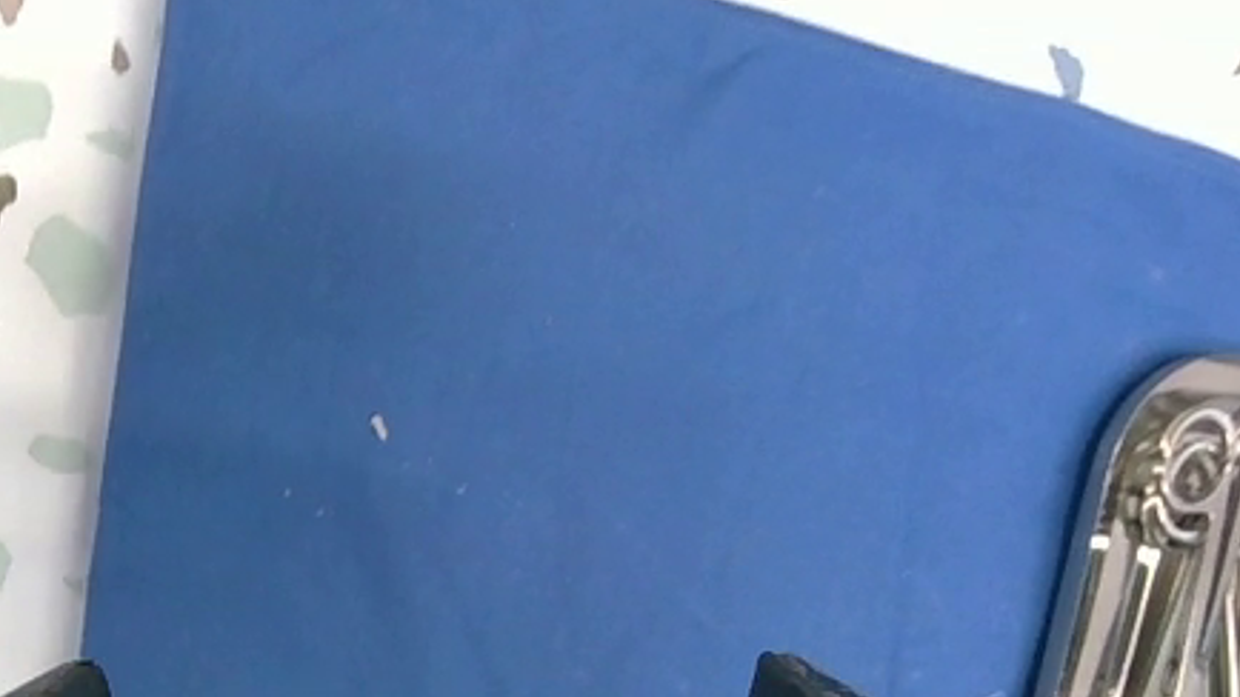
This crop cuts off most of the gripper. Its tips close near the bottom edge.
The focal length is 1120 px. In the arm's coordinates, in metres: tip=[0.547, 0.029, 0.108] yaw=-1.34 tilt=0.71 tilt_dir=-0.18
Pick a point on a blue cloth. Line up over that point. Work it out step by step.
Blue cloth: at (610, 332)
Going straight down, the gripper lands at: (308, 523)
Error right in the image ~ 0.067 m
Error up in the image ~ 0.039 m
Image right, in the arm's axes = (cos(yaw), sin(yaw)) = (cos(-1.34), sin(-1.34)) = (0.229, -0.973)
Image up, in the arm's axes = (-sin(yaw), cos(yaw)) = (0.973, 0.229)
Move = error right * image right + error up * image up = 0.067 * (0.229, -0.973) + 0.039 * (0.973, 0.229) = (0.053, -0.056) m
New position = tip + move = (0.547, 0.029) + (0.053, -0.056) = (0.600, -0.027) m
Distance to move = sqrt(0.053**2 + (-0.056)**2) = 0.077 m
Already lined up (within 0.02 m)? 0.077 >= 0.02, so no
